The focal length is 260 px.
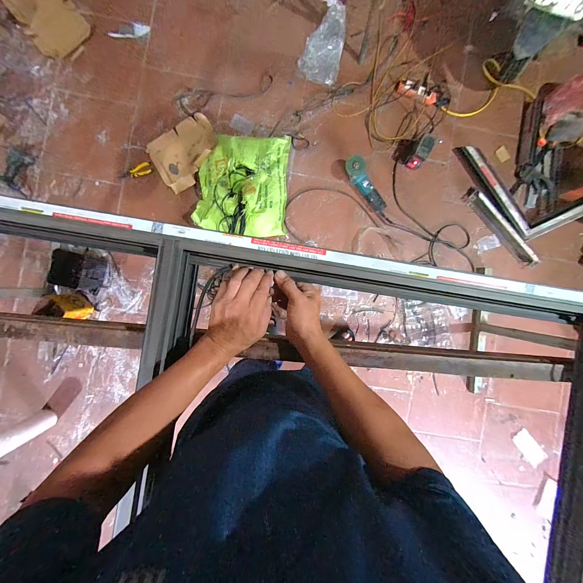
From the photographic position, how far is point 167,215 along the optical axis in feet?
4.179

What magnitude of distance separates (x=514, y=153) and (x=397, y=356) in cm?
147.9

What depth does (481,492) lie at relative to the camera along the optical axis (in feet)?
4.337

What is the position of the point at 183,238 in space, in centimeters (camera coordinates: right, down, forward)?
(-17.0, -8.3, 40.9)

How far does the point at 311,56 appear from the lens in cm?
128.4

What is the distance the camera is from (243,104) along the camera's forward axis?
129.7cm

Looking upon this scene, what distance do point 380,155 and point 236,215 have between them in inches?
30.18

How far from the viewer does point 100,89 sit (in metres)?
1.256

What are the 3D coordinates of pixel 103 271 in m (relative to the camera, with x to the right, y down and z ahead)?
(-0.895, -0.097, 1.230)

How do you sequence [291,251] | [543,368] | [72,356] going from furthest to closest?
[72,356]
[543,368]
[291,251]

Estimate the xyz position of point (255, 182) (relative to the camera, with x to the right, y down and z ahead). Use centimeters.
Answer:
(-17.0, -51.9, 123.6)

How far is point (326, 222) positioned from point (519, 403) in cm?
136.9

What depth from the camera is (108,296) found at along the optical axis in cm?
126.2

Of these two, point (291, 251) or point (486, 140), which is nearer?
point (291, 251)

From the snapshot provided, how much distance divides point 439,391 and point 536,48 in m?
1.468

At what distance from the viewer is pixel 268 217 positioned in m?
1.221

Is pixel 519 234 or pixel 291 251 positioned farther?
pixel 519 234

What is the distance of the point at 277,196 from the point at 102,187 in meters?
0.867

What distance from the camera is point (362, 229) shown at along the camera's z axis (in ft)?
4.297

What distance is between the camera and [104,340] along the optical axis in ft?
1.444

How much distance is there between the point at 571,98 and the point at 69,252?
2.411m

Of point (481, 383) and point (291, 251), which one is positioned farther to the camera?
point (481, 383)

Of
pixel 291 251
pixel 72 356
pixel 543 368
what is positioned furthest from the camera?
pixel 72 356
